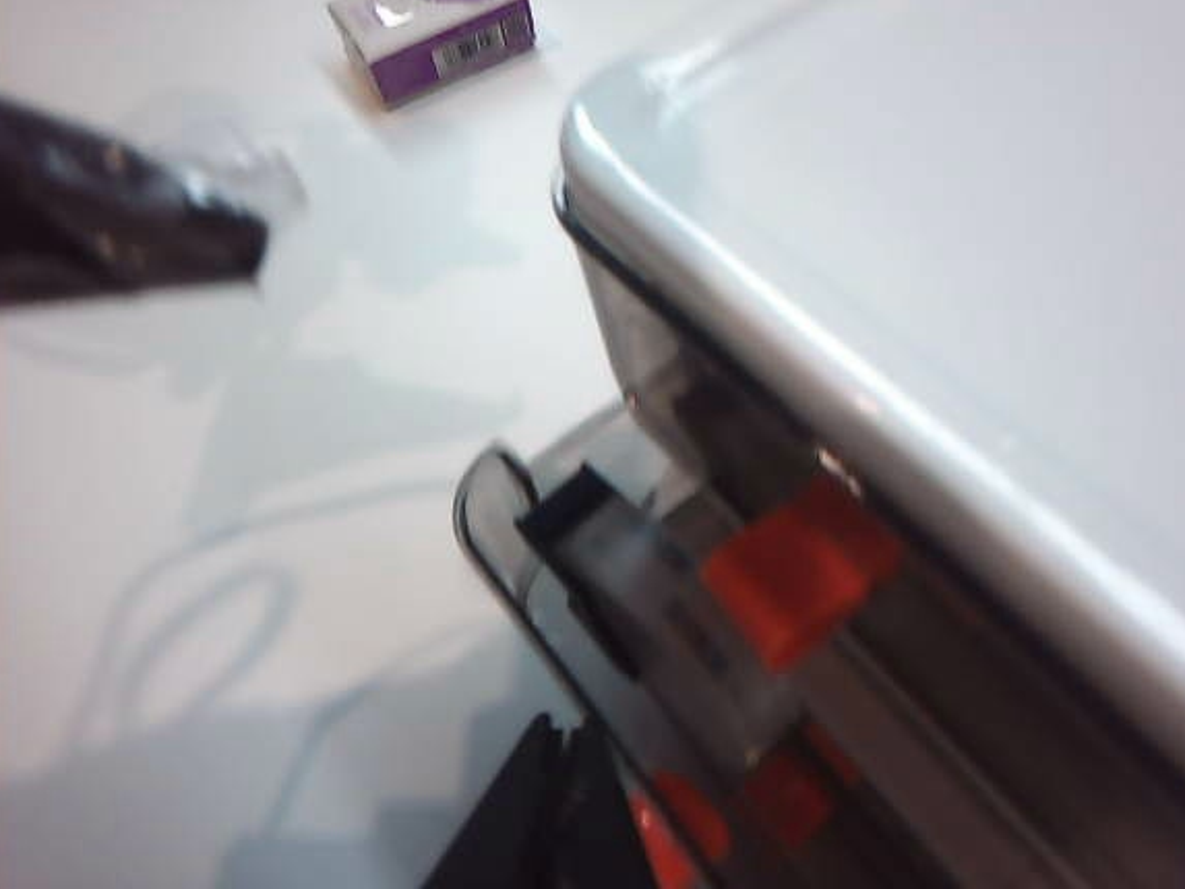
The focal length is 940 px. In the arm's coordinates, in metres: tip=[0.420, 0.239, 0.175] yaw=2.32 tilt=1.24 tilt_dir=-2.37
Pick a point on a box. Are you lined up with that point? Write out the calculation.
Box: at (431, 25)
Going straight down, the gripper lands: below the picture
Offset right in the picture ~ -0.098 m
Offset up in the picture ~ 0.335 m
Picture right, in the arm's axes = (cos(yaw), sin(yaw)) = (cos(2.32), sin(2.32)) = (-0.681, 0.732)
Picture up, in the arm's axes = (-sin(yaw), cos(yaw)) = (-0.732, -0.681)
Move = offset right * picture right + offset up * picture up = -0.098 * (-0.681, 0.732) + 0.335 * (-0.732, -0.681) = (-0.178, -0.300) m
Target = tip + move = (0.420, 0.239) + (-0.178, -0.300) = (0.242, -0.061) m
Length of the move = sqrt((-0.178)**2 + (-0.300)**2) = 0.349 m
Lined up (within 0.02 m)? 0.349 >= 0.02, so no
